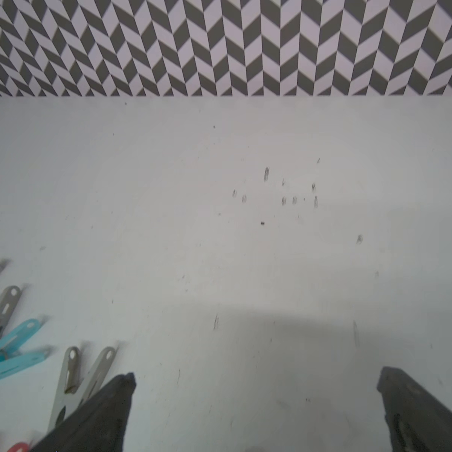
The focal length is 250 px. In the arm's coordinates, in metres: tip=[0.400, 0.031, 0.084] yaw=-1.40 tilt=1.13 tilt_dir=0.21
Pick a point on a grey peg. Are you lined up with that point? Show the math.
Grey peg: at (74, 375)
Going straight down, the gripper lands at: (251, 405)
Error right in the image ≈ -0.118 m
Error up in the image ≈ 0.015 m
Image right, in the arm's axes = (cos(yaw), sin(yaw)) = (cos(-1.40), sin(-1.40)) = (0.170, -0.985)
Image up, in the arm's axes = (-sin(yaw), cos(yaw)) = (0.985, 0.170)
Move = error right × image right + error up × image up = -0.118 × (0.170, -0.985) + 0.015 × (0.985, 0.170) = (-0.005, 0.119) m
Target = tip + move = (0.400, 0.031) + (-0.005, 0.119) = (0.395, 0.150) m
Distance to move = √((-0.005)² + 0.119²) = 0.119 m
Lined up (within 0.02 m)? 0.119 ≥ 0.02, so no
